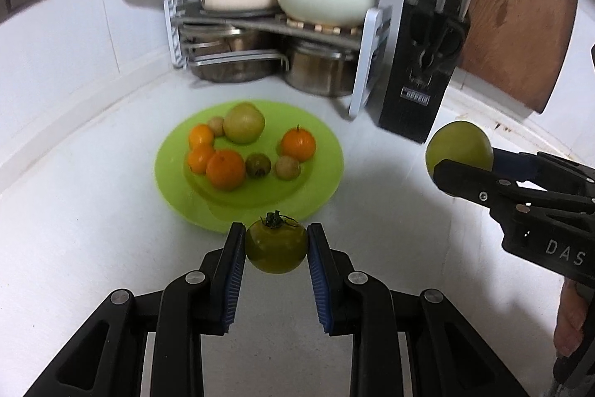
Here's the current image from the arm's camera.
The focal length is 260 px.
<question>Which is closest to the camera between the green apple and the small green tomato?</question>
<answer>small green tomato</answer>
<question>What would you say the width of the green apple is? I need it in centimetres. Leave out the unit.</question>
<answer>5.1</answer>
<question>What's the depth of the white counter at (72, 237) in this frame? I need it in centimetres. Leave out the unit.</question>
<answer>21.2</answer>
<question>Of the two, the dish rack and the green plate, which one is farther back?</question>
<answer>dish rack</answer>
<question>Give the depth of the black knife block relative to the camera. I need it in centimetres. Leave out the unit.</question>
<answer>29.5</answer>
